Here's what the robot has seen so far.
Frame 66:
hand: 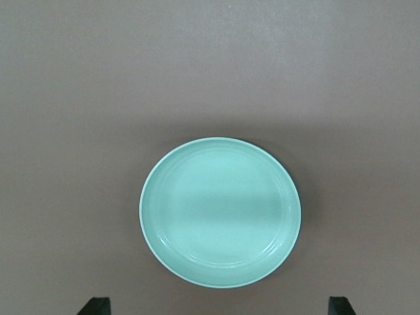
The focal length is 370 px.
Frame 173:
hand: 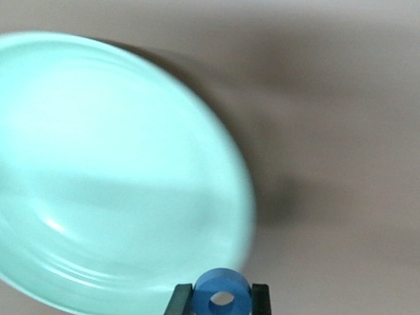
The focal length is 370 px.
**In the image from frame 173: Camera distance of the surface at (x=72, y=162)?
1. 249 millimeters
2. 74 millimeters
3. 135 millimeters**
1.

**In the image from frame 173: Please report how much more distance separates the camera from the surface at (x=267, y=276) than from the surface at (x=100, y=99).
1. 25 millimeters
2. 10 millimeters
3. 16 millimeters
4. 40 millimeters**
4.

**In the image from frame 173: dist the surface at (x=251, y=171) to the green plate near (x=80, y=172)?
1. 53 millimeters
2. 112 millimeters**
2.

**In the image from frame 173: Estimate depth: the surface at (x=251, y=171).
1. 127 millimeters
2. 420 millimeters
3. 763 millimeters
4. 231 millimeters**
4.

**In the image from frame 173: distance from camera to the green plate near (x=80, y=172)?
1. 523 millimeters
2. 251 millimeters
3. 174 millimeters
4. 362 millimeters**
2.

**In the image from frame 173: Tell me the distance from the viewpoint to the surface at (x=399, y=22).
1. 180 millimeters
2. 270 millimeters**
1.

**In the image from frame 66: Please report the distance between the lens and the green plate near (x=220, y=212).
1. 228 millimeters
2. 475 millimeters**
2.

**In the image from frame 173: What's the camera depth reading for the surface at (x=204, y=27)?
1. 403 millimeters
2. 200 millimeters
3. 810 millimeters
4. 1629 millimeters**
2.

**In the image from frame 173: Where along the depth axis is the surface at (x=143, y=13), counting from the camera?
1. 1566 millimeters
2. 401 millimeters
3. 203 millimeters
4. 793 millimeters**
3.

